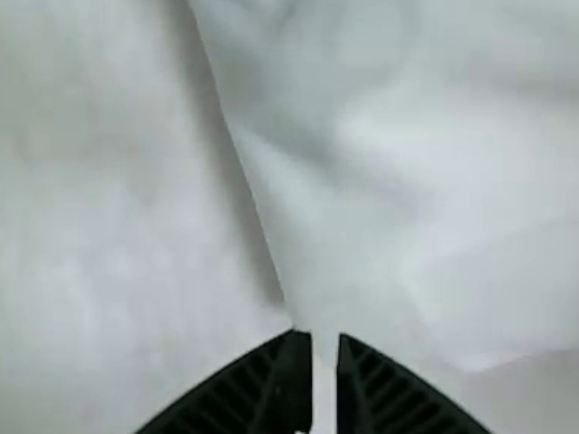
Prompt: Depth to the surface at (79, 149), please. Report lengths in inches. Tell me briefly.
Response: Roughly 6.7 inches.

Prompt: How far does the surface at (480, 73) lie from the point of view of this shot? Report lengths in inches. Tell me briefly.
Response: I'd estimate 6.1 inches.

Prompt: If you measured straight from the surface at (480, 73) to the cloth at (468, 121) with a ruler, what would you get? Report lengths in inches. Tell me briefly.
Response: Somewhere around 0.4 inches.

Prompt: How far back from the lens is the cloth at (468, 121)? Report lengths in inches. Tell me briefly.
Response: 6.3 inches.

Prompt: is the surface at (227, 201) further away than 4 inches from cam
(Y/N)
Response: Y

